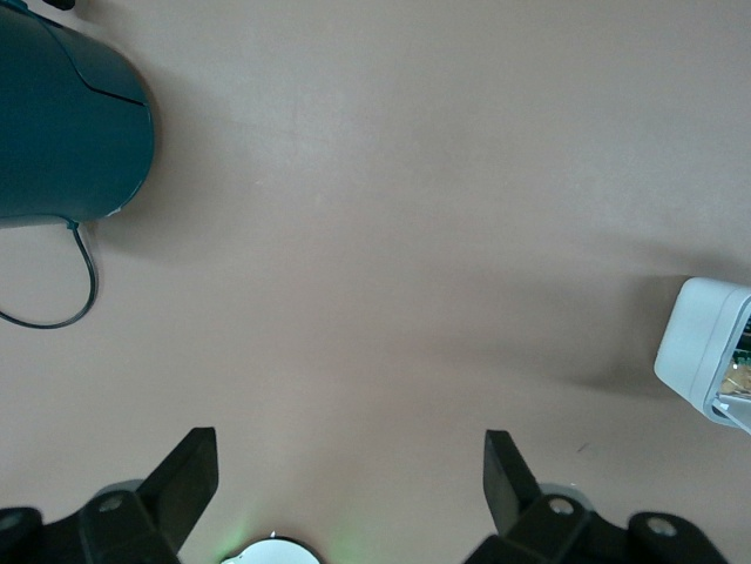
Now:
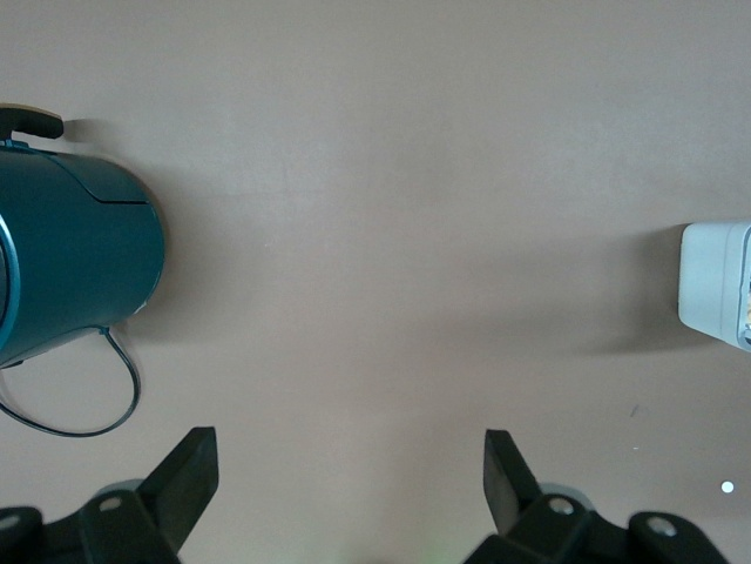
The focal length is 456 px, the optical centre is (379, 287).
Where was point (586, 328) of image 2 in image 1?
[558, 353]
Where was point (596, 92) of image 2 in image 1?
[638, 114]
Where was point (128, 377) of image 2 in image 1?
[86, 279]
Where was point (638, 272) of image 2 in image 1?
[627, 311]
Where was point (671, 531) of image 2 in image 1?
on the gripper
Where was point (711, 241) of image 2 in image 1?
[708, 299]
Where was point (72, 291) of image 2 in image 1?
[33, 172]
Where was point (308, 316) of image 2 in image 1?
[282, 266]
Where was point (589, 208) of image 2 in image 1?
[596, 233]
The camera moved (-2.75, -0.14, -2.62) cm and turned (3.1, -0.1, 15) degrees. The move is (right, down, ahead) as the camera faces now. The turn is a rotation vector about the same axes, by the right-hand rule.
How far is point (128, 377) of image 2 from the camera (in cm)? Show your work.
Match in image 1: (86, 279)
Lens distortion: small
With the camera's turn undone = (86, 279) rotated by (-3.1, 0.1, -15) degrees = (97, 380)
Disparity in x = 97 - 128 = -31 px
Pixels from centre = 97 - 379 = -282 px
Depth = (focal length * move right - pixels from centre * move ahead) / disparity = (456 * (-2.75) - (-282) * (-2.62)) / (-31) = (-1254 - 738.84) / (-31) = -1992.84 / (-31) = 64.3 cm
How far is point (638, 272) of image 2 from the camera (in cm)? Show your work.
Match in image 1: (627, 311)
Lens distortion: small
With the camera's turn undone = (627, 311) rotated by (-3.1, 0.1, -15) degrees = (629, 270)
Disparity in x = 629 - 638 = -9 px, too small to triangulate
Depth by eye: about 61.8 cm
